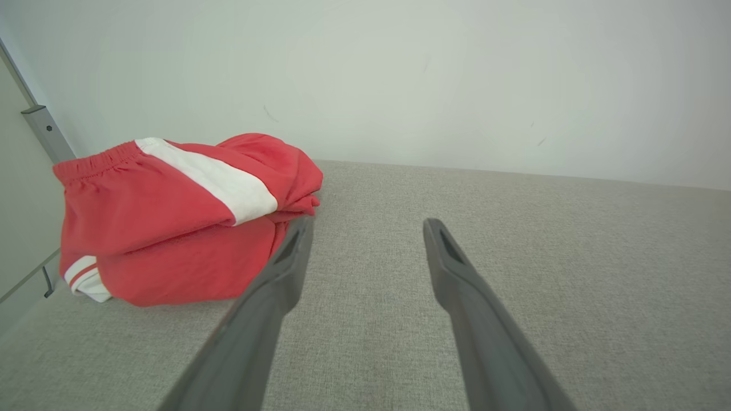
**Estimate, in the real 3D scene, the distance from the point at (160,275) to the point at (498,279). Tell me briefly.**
Best guess: 0.265 m.

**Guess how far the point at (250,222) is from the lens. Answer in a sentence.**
That's 0.225 m.

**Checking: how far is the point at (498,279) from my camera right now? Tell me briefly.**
Estimated at 0.246 m.

